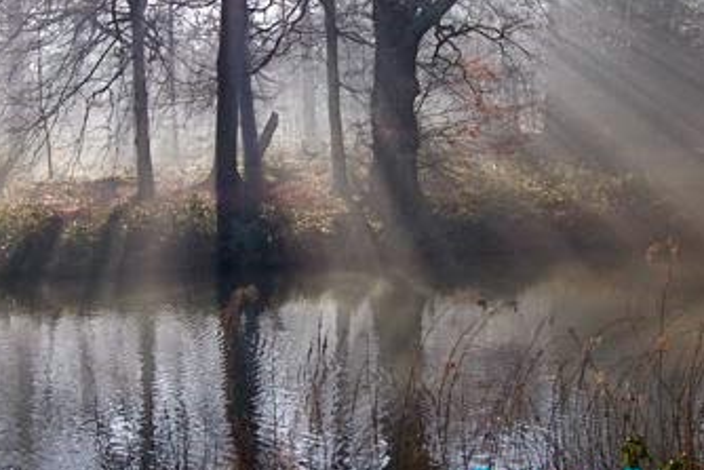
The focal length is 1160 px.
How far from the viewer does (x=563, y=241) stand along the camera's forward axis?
2357 cm

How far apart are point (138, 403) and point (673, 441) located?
17.6 feet

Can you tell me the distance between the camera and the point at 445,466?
28.0 feet

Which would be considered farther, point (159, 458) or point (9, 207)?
point (9, 207)

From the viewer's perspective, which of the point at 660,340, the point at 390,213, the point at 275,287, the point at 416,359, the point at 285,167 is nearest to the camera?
the point at 660,340

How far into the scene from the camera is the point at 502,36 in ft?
71.7

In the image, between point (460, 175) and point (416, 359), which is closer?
point (416, 359)

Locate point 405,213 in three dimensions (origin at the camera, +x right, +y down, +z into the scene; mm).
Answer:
(1050, -422, 22951)

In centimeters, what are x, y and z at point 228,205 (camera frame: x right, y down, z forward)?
(-241, -58, 2259)

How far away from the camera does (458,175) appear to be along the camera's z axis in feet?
82.3

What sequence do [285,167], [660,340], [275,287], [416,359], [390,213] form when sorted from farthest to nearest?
1. [285,167]
2. [390,213]
3. [275,287]
4. [416,359]
5. [660,340]

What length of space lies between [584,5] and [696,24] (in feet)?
11.0

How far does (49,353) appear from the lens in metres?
14.4

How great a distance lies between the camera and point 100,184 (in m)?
28.8

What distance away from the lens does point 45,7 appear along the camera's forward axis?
23.7 m

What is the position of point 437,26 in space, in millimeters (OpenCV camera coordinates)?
(1630, -3988, 22092)

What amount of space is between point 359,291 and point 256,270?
333 cm

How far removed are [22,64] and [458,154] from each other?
10.1 meters

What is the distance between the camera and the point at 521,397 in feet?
28.9

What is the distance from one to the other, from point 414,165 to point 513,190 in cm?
256

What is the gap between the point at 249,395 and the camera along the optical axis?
37.2 feet

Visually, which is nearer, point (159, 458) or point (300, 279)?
point (159, 458)

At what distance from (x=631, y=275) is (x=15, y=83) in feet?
65.2
